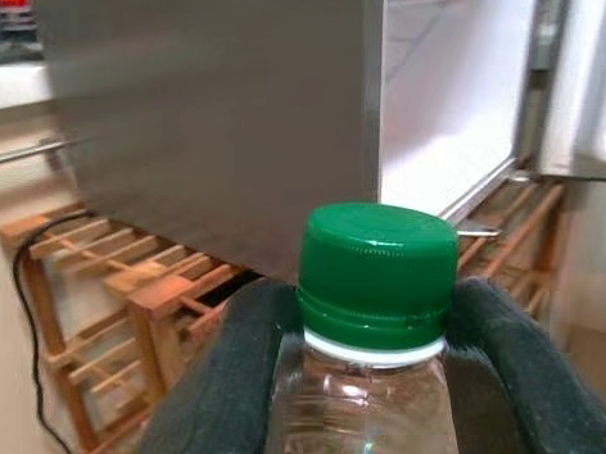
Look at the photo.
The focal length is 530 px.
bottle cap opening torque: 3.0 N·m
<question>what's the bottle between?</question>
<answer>The bottle is between the two dark gripper fingers.</answer>
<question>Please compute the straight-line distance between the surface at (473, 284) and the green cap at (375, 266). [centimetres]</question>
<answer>Approximately 1.8 centimeters.</answer>
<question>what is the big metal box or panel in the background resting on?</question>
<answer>It looks to be resting on a slatted wooden rack.</answer>
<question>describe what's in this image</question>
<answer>A close-up of a capped clear bottle between dark gripper fingers, with slatted wooden racks and a large grey metal panel behind it.</answer>
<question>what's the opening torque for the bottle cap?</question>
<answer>3.0 N·m</answer>
